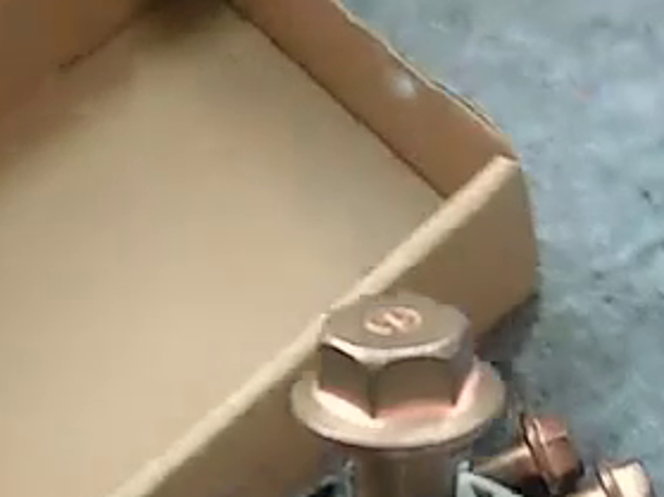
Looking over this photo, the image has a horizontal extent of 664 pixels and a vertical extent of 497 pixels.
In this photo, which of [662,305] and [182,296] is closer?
[662,305]

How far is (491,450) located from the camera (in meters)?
0.238

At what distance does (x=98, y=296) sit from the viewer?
286 millimetres

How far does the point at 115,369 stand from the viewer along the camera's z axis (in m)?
0.274

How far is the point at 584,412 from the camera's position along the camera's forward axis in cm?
23.9

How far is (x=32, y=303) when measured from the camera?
0.953 feet

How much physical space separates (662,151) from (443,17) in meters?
0.075

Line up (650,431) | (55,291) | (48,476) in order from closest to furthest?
(650,431) → (48,476) → (55,291)

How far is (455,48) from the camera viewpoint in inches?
11.69

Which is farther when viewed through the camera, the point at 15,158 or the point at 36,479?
the point at 15,158

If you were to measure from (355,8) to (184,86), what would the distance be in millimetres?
53

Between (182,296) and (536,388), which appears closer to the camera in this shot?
(536,388)

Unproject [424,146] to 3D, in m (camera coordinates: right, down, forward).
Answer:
(0.022, -0.024, 0.258)

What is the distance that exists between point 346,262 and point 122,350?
61 mm

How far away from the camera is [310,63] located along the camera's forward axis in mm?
297

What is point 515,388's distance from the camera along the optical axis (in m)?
0.246

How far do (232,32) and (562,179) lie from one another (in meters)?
0.108

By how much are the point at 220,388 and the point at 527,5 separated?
0.437 ft

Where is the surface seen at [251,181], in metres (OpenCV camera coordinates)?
(-0.021, -0.018, 0.292)

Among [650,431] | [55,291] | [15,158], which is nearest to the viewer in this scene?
[650,431]

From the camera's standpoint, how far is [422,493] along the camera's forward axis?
11.3cm

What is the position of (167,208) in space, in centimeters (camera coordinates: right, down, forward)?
(-4.4, -1.0, 29.5)
